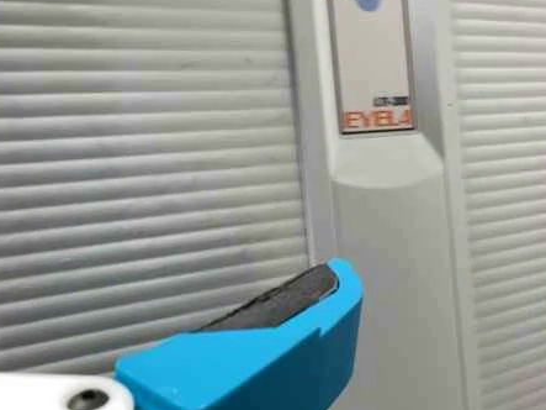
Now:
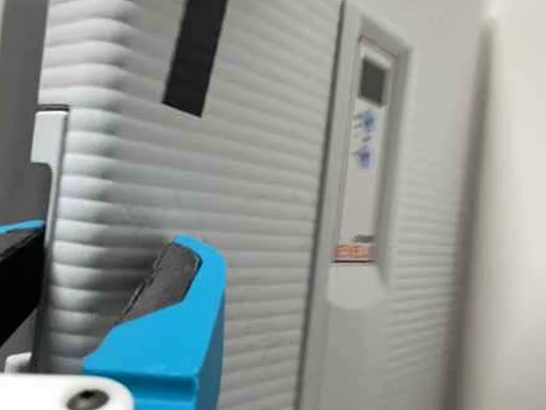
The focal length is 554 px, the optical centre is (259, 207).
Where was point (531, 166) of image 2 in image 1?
out of view
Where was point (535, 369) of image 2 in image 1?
out of view
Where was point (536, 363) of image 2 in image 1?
out of view
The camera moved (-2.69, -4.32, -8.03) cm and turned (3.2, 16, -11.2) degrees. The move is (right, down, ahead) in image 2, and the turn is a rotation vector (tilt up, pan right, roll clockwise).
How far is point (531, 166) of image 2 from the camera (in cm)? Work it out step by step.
In image 1: out of view, so can't triangulate
Depth ≈ 35.7 cm
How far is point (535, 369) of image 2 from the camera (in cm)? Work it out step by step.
In image 1: out of view, so can't triangulate
Depth ≈ 34.6 cm
